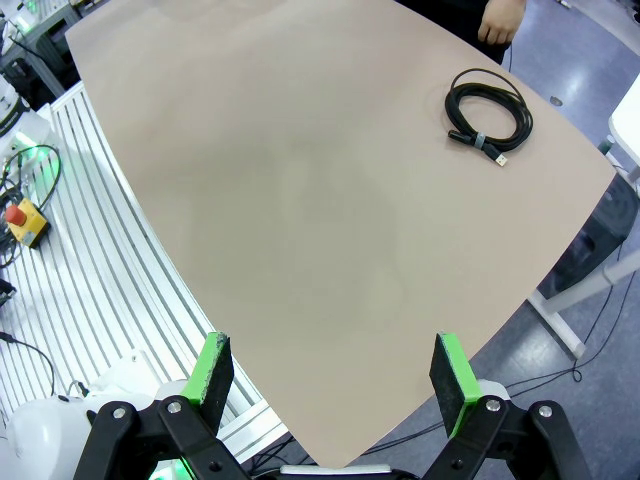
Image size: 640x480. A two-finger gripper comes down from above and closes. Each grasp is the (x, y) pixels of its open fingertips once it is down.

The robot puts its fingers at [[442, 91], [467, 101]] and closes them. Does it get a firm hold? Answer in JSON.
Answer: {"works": true}

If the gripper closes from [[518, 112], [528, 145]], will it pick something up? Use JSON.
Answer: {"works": false, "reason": "finger_hits_object"}

